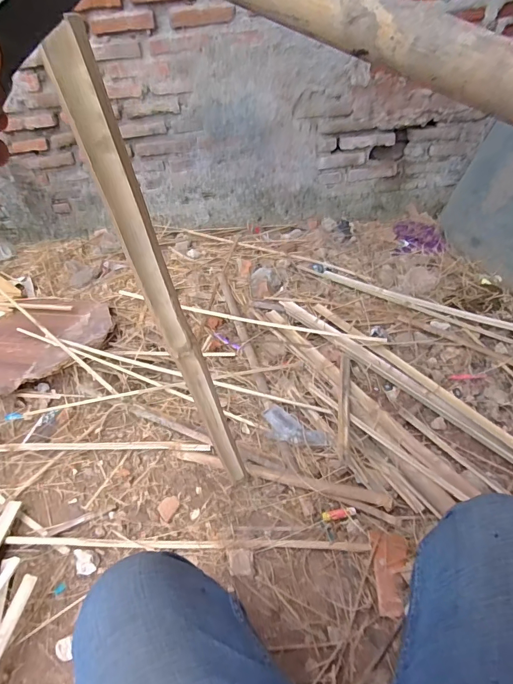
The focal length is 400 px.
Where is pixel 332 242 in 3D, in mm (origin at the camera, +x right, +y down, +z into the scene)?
(319, -417, 1666)

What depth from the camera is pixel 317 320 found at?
1.298 m

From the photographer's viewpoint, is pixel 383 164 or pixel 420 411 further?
pixel 383 164

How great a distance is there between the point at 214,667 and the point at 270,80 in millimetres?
1569

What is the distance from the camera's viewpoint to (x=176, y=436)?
104.7 centimetres

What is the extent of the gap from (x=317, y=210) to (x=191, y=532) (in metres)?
1.372

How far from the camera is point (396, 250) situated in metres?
1.586

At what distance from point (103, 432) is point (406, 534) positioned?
2.604 ft

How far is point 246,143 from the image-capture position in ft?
5.042

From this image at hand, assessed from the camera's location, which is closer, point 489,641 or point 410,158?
point 489,641

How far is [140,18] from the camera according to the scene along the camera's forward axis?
1.284 metres

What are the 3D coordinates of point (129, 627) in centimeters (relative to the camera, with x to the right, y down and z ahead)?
(-12.6, 28.3, 39.8)

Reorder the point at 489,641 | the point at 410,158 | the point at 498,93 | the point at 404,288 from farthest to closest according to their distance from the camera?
the point at 410,158 → the point at 404,288 → the point at 489,641 → the point at 498,93

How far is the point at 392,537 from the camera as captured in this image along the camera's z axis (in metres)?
0.830

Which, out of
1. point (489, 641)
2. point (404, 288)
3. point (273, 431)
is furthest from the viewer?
point (404, 288)

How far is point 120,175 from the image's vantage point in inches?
14.75

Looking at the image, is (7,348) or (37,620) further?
(7,348)

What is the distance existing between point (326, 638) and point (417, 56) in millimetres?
865

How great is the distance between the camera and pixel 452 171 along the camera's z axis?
162.6cm

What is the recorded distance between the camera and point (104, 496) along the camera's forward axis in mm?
960

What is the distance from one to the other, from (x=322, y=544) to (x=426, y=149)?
1515 millimetres

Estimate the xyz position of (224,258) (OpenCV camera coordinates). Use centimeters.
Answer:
(-12.5, -33.0, 157.8)

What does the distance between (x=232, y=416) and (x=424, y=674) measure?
716 millimetres
